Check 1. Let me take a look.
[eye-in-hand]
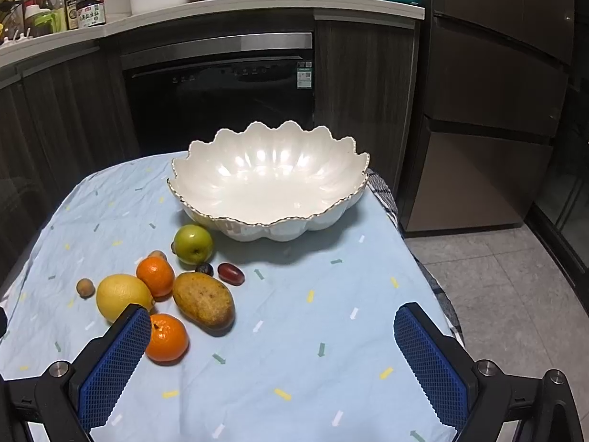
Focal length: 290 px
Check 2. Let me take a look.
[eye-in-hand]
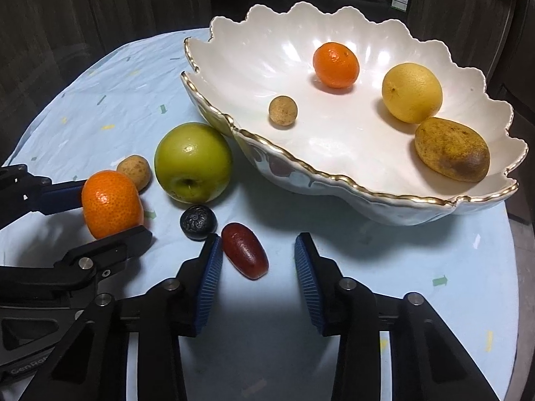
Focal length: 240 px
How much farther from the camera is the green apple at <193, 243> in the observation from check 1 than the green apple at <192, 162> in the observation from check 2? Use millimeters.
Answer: 210 mm
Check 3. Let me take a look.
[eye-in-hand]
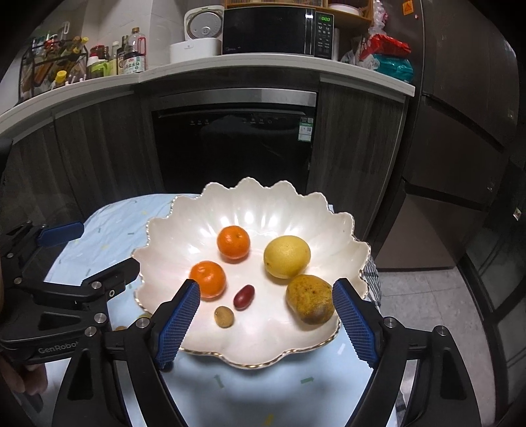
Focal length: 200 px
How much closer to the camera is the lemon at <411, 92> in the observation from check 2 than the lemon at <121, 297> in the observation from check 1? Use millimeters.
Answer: 112 mm
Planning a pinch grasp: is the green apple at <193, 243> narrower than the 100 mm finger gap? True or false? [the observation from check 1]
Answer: true
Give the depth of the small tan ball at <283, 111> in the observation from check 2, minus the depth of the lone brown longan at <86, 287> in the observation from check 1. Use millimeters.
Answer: -134 mm
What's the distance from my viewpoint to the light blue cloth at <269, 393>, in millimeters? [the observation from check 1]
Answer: 220 mm
